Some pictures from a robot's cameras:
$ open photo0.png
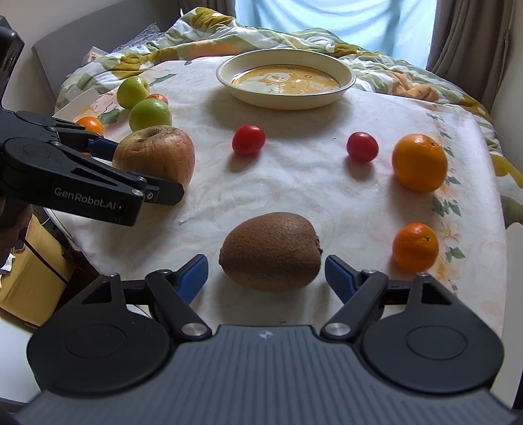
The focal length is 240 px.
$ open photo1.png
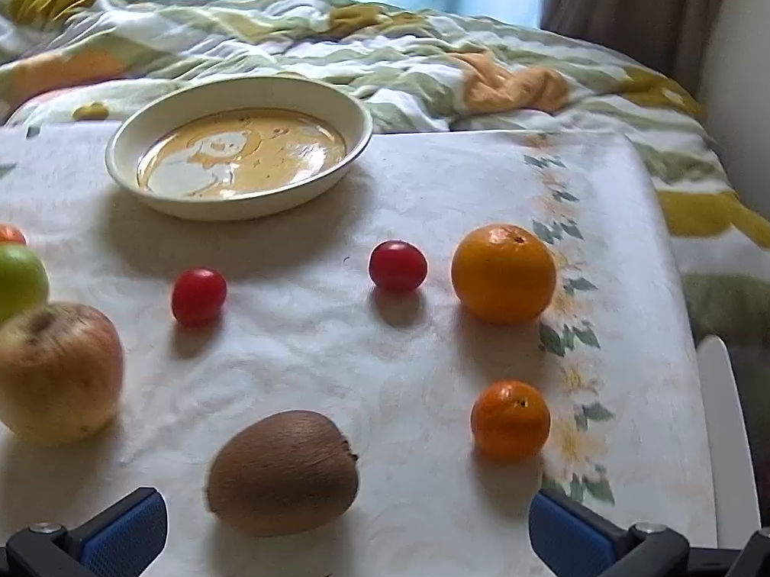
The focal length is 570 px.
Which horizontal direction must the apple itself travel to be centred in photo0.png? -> Right
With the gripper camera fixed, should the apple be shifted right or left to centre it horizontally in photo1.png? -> Right
